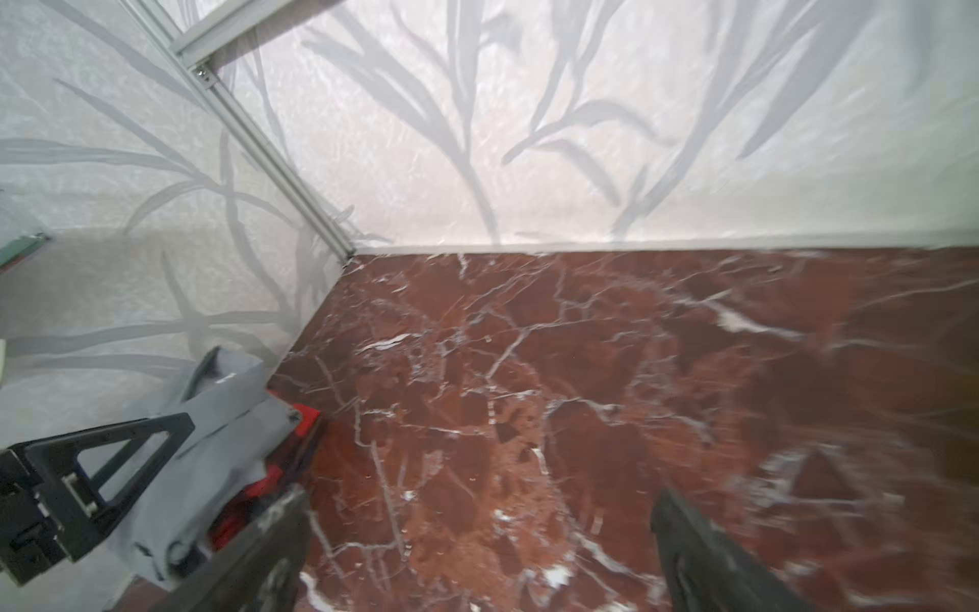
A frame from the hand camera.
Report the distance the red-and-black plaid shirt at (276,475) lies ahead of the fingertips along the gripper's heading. Around 0.23 meters
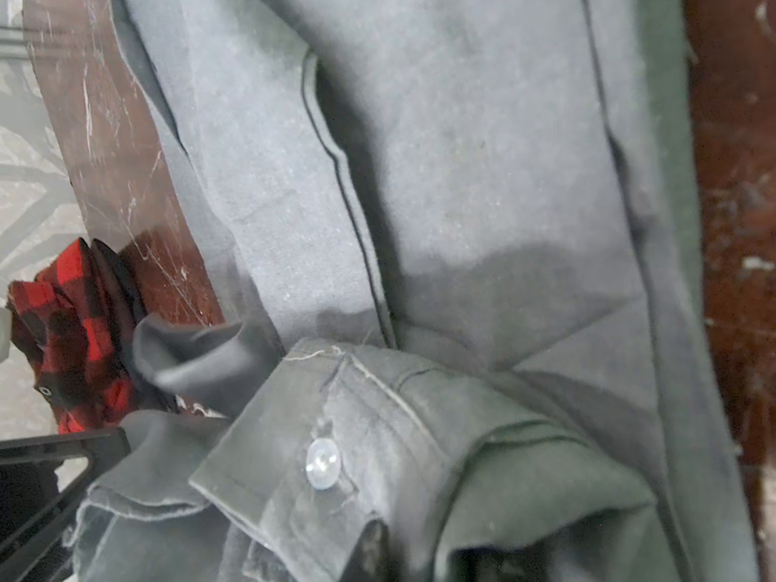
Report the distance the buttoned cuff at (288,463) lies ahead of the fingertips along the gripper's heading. Around 0.02 meters
